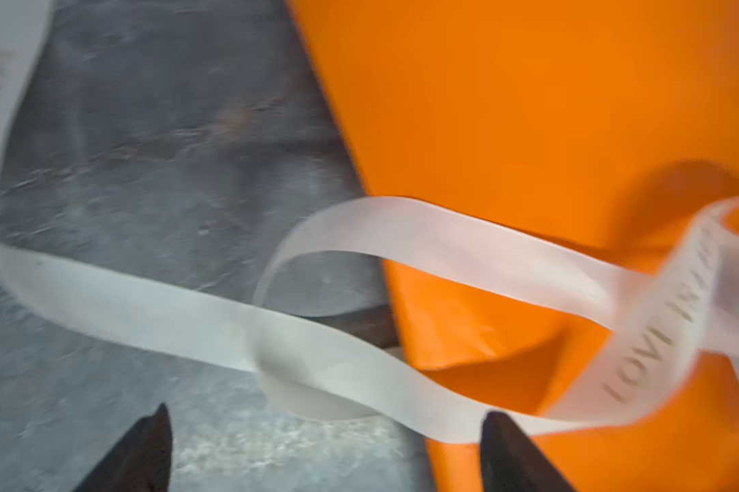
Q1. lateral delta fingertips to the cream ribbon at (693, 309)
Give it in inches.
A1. My estimate is 5.9 in to the right.

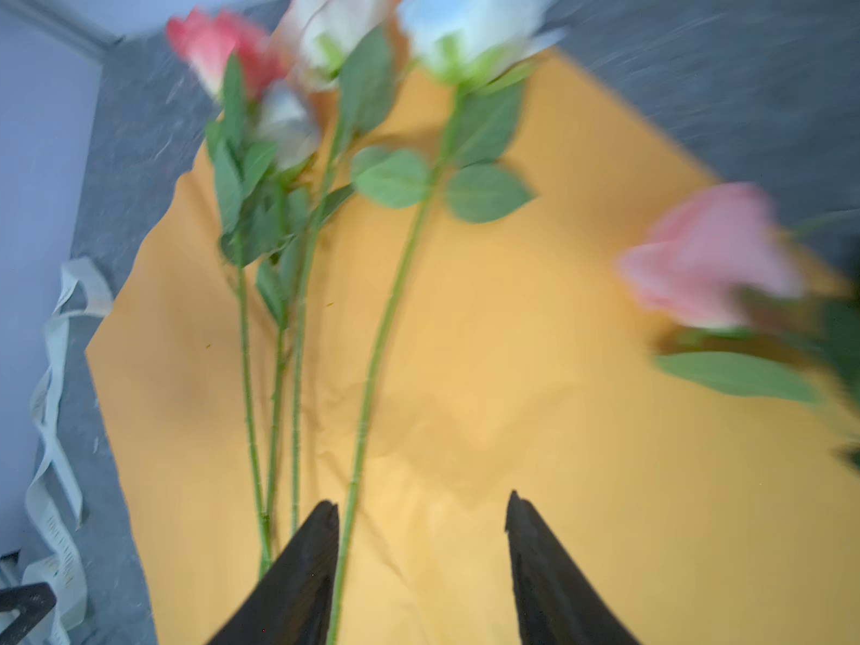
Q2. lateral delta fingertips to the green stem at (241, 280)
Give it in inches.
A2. My estimate is 5.6 in to the left.

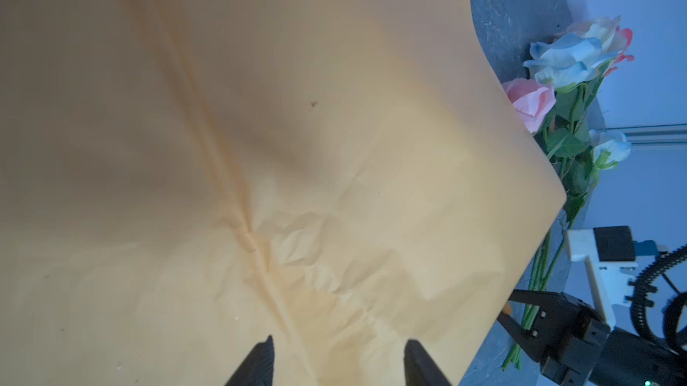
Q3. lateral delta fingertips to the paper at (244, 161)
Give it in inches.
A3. My estimate is 2.0 in to the left.

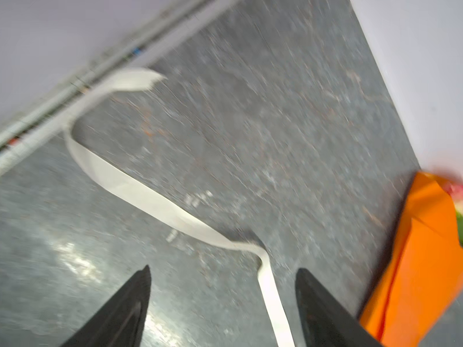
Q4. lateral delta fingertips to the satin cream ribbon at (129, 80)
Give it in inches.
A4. My estimate is 4.0 in to the left.

